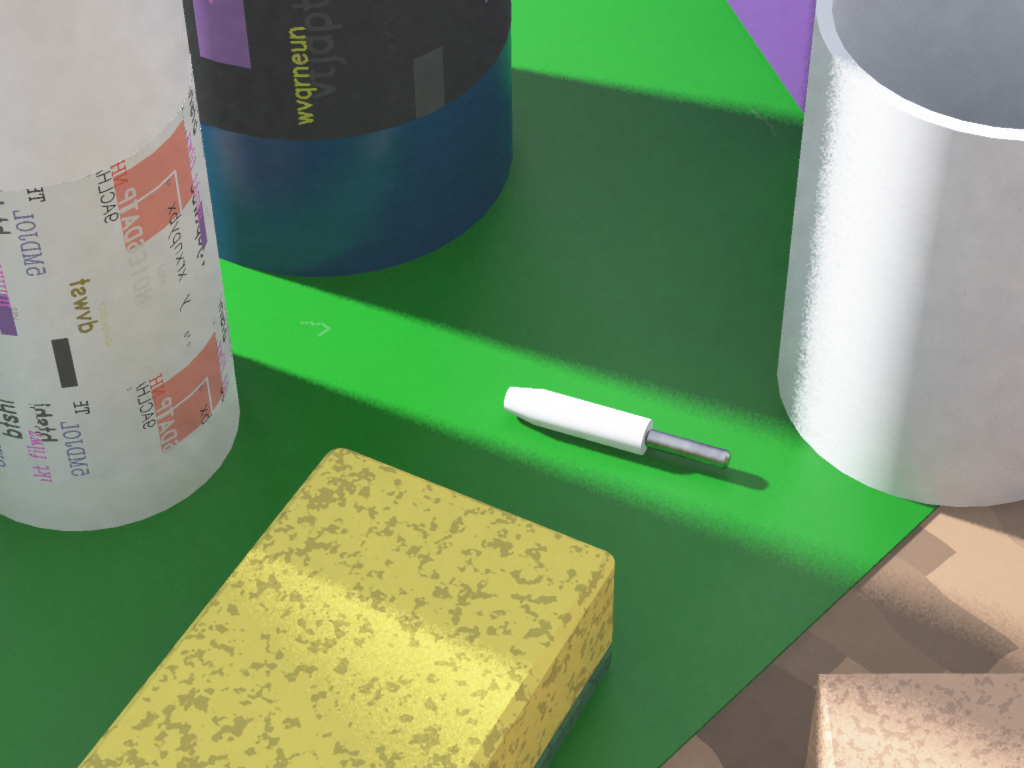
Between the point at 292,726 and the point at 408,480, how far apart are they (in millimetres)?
59

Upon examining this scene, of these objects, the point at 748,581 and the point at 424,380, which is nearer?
the point at 748,581

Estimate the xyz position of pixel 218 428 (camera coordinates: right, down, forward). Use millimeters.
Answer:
(-60, 9, 463)

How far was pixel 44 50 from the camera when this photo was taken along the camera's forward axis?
0.379 m

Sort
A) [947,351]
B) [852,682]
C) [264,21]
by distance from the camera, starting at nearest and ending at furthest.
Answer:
[852,682]
[947,351]
[264,21]

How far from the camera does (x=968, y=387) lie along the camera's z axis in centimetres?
43.4

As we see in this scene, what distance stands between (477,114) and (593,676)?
0.140 metres

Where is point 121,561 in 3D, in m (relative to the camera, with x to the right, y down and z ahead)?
(-0.078, 0.036, 0.451)

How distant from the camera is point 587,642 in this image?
0.410 meters

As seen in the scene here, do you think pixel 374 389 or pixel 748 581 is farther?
pixel 374 389

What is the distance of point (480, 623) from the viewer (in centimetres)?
39.8

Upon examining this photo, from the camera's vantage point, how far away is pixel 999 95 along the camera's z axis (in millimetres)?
468

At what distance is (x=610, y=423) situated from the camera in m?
0.466

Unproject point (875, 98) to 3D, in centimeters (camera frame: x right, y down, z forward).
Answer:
(6.5, -5.1, 39.9)

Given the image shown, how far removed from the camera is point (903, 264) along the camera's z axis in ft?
1.373

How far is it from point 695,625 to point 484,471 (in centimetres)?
5.8

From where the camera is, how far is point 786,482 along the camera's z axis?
464 millimetres

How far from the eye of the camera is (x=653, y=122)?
21.50 inches

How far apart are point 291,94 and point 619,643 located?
135 mm

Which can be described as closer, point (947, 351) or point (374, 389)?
point (947, 351)

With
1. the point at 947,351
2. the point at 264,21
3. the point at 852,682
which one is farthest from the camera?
the point at 264,21

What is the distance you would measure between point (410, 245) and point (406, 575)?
123mm

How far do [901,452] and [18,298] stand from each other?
176mm
